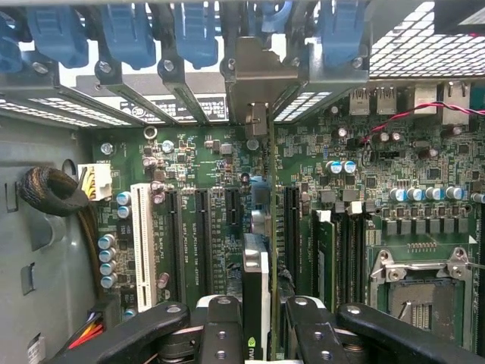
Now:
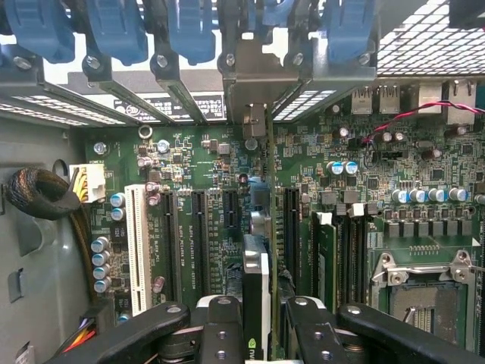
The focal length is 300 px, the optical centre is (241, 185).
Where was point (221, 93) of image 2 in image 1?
[223, 95]
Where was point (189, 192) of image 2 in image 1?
[192, 191]
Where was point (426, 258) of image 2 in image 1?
[423, 255]
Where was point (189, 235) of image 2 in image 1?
[193, 232]
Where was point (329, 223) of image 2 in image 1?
[328, 220]
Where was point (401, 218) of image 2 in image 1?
[398, 215]
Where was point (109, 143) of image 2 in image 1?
[115, 144]
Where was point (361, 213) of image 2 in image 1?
[360, 211]
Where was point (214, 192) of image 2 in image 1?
[216, 191]
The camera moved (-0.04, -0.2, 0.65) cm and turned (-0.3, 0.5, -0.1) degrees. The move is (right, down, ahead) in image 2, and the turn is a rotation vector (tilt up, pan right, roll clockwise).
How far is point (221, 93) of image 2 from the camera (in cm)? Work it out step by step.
Match in image 1: (223, 95)
Lens distortion: small
With the camera's turn undone = (223, 95) rotated by (0.3, -0.5, 0.1) degrees = (220, 93)
Shift in x = 220 − 221 = -1 px, too small to triangulate
Estimated depth ≈ 20.0 cm
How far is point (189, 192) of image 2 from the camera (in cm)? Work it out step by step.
Match in image 1: (192, 191)
Lens distortion: small
With the camera's turn undone = (192, 191) rotated by (0.3, -0.5, 0.1) degrees = (189, 189)
Shift in y = 189 − 192 = -3 px, too small to triangulate
Estimated depth ≈ 20.0 cm
